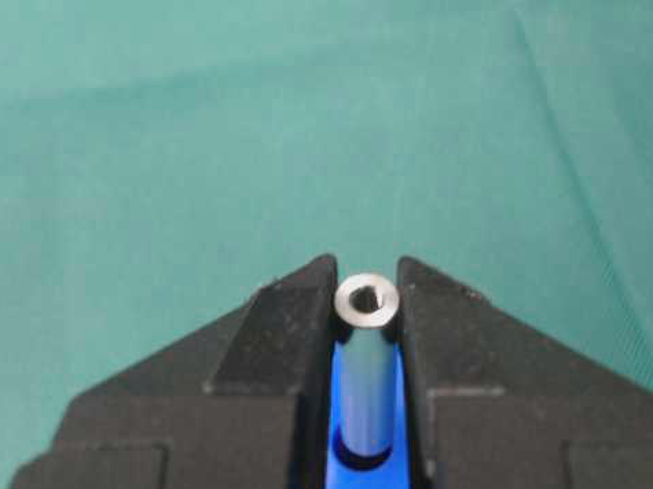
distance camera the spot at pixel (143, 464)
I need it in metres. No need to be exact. 0.08 m
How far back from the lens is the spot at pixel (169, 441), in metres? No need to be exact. 0.09 m
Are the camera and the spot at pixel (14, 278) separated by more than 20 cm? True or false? true
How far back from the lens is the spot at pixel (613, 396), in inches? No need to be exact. 4 in
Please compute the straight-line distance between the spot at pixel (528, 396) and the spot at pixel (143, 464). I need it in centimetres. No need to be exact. 4 cm
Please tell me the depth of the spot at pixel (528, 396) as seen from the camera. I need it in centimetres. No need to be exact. 9 cm
